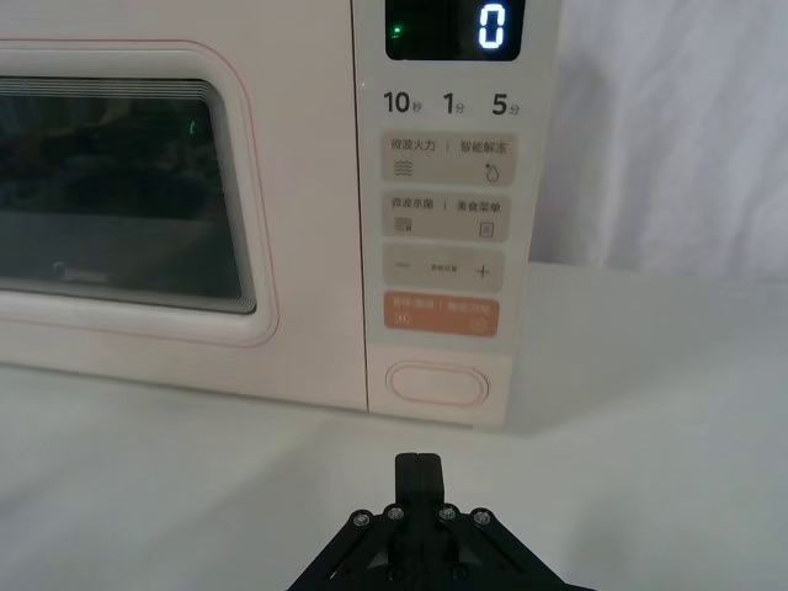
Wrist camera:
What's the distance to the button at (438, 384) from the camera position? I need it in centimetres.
27.4
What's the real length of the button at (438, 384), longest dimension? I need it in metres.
0.058
